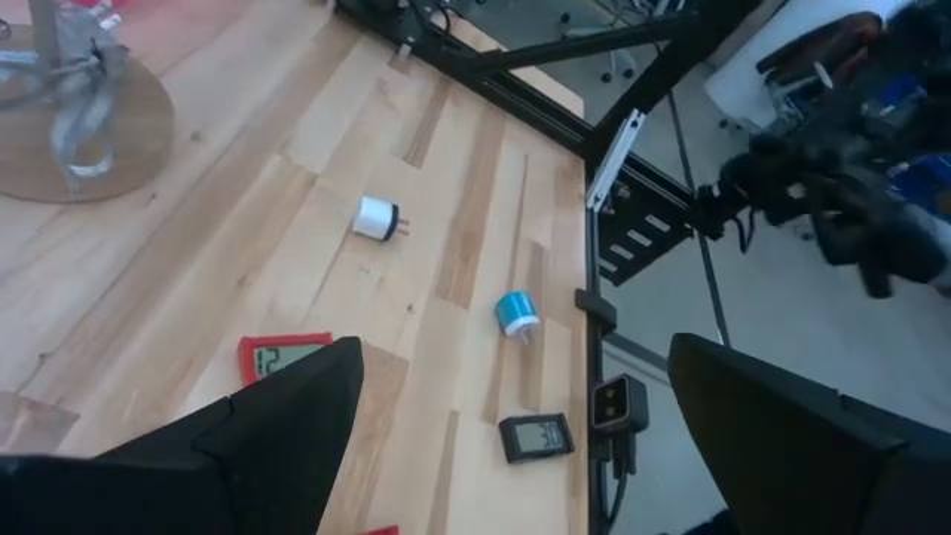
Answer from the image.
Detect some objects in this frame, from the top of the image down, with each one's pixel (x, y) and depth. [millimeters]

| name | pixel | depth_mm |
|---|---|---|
| round wooden board | [143, 122] | 354 |
| black digital timer | [523, 439] | 404 |

